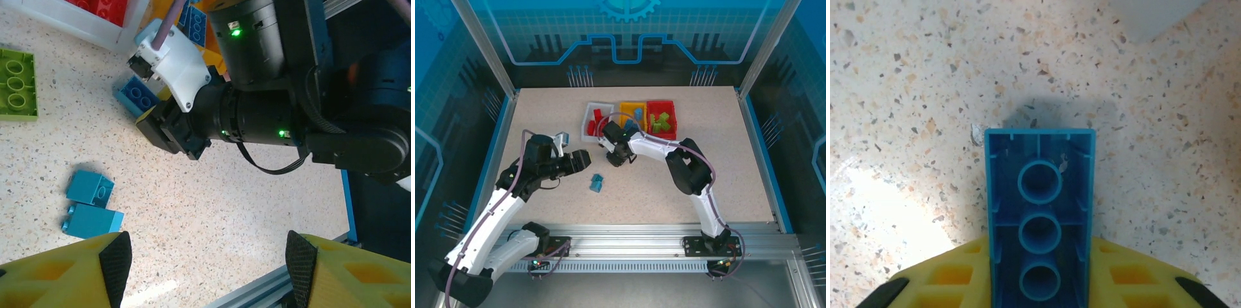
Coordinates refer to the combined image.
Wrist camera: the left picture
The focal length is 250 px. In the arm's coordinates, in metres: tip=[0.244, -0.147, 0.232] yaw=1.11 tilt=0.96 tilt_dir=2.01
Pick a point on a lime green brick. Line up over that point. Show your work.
Lime green brick: at (16, 84)
Spot straight below the gripper: (71, 223)
Offset right in the picture ≈ -0.062 m
Offset up in the picture ≈ 0.128 m
Picture right, in the arm's axes = (cos(yaw), sin(yaw)) = (cos(1.11), sin(1.11)) = (0.445, 0.896)
Picture up, in the arm's axes = (-sin(yaw), cos(yaw)) = (-0.896, 0.445)
Move = offset right × picture right + offset up × picture up = -0.062 × (0.445, 0.896) + 0.128 × (-0.896, 0.445) = (-0.142, 0.001) m
New position = tip + move = (0.244, -0.147) + (-0.142, 0.001) = (0.102, -0.146) m
Length of the move = √((-0.142)² + 0.001²) = 0.142 m
Lined up already (within 0.02 m)? 0.142 ≥ 0.02, so no
